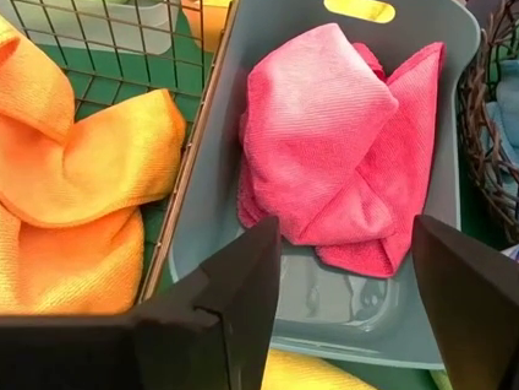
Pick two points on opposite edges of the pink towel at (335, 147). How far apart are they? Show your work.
True size ≈ 15.4 cm
Endpoints: (240, 130), (430, 164)
Apparent size = √((430 − 240)² + (164 − 130)²) = 193 px
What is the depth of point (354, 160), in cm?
28.4
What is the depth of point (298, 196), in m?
0.28
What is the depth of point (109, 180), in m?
0.29
